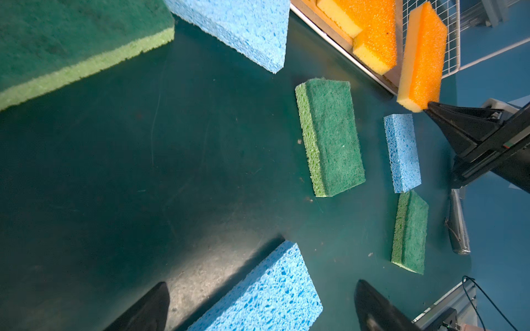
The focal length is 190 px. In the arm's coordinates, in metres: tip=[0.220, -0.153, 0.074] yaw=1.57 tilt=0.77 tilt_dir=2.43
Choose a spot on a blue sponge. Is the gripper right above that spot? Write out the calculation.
Blue sponge: pixel (273, 300)
Where the gripper would land: (220, 249)
Gap right in the image ≈ 0.042 m
Gap up in the image ≈ -0.042 m
Image right, in the arm's axes = (cos(yaw), sin(yaw)) = (cos(1.57), sin(1.57)) = (0.001, 1.000)
Image up, in the arm's axes = (-sin(yaw), cos(yaw)) = (-1.000, 0.001)
Move = gap right × image right + gap up × image up = 0.042 × (0.001, 1.000) + (-0.042) × (-1.000, 0.001) = (0.042, 0.042) m
Target = tip + move = (0.220, -0.153) + (0.042, 0.042) = (0.262, -0.111) m
Length of the move = √(0.042² + 0.042²) = 0.059 m
Lined up (within 0.02 m)? 0.059 ≥ 0.02, so no
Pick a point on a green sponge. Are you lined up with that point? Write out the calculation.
Green sponge: pixel (324, 102)
Where the gripper would land: (220, 249)
Gap right in the image ≈ 0.102 m
Gap up in the image ≈ 0.128 m
Image right, in the arm's axes = (cos(yaw), sin(yaw)) = (cos(1.57), sin(1.57)) = (0.001, 1.000)
Image up, in the arm's axes = (-sin(yaw), cos(yaw)) = (-1.000, 0.001)
Move = gap right × image right + gap up × image up = 0.102 × (0.001, 1.000) + 0.128 × (-1.000, 0.001) = (-0.128, 0.102) m
Target = tip + move = (0.220, -0.153) + (-0.128, 0.102) = (0.092, -0.051) m
Length of the move = √((-0.128)² + 0.102²) = 0.164 m
Lined up (within 0.02 m)? 0.164 ≥ 0.02, so no
